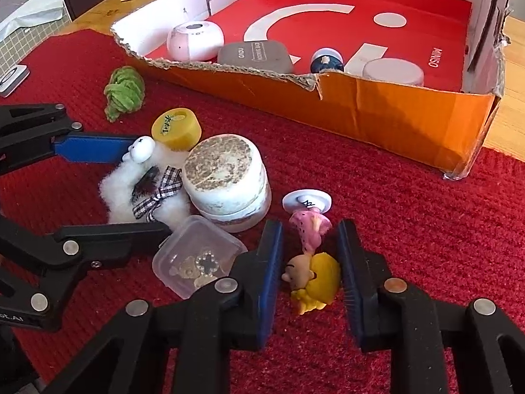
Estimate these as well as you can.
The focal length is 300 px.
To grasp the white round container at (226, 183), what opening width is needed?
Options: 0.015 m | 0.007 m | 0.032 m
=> 0.032 m
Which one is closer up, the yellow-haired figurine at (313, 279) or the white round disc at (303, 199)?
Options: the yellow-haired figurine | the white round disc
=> the yellow-haired figurine
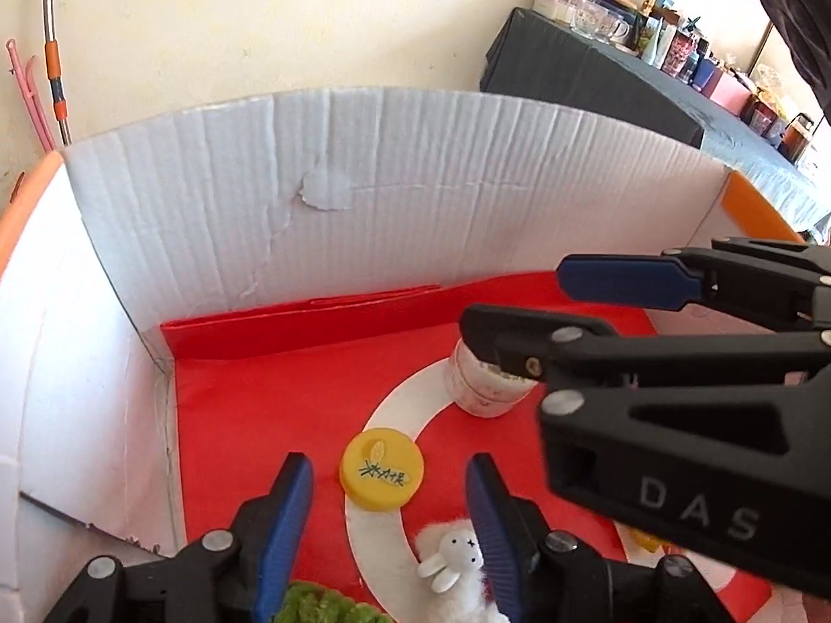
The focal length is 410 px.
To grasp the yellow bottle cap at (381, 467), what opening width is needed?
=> 0.030 m
